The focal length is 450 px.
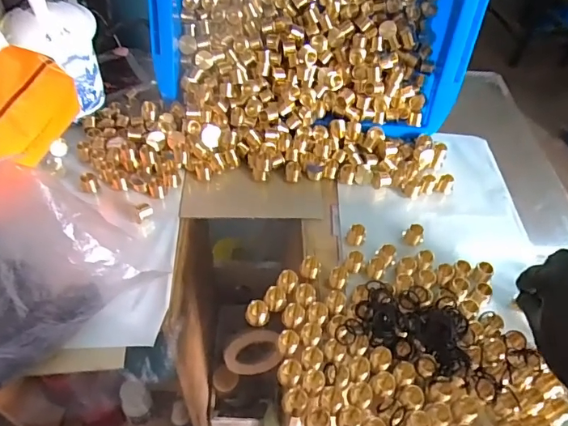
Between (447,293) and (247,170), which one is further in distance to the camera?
(247,170)

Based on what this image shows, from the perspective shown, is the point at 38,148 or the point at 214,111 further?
the point at 214,111

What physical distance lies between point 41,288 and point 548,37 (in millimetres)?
1839

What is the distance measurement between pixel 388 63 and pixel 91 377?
2.202 feet

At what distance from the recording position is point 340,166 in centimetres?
53.6

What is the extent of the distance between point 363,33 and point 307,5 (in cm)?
7.7

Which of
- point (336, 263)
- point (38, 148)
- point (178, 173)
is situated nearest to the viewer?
point (38, 148)

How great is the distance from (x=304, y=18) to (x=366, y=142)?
17.3 centimetres

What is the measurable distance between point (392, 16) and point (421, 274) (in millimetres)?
330

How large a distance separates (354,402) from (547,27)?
170.9 centimetres

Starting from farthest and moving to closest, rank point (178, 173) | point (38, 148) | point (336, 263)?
1. point (178, 173)
2. point (336, 263)
3. point (38, 148)

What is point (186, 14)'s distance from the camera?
0.553 meters

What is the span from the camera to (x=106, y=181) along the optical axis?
520 mm

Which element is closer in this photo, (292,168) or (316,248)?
(316,248)

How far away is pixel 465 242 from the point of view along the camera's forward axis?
1.657ft

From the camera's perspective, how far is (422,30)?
1.880 feet

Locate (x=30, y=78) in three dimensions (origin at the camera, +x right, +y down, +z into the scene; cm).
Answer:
(-23.5, -12.5, 42.0)

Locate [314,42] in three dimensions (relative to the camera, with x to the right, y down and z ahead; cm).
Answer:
(3.7, -20.7, 55.1)

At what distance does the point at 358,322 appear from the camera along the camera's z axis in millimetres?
410

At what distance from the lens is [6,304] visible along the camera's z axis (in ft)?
0.975

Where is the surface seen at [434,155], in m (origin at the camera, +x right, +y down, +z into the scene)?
(0.180, -0.068, 0.544)

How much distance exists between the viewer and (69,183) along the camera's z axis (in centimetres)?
51.3

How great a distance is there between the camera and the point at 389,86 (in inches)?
21.66
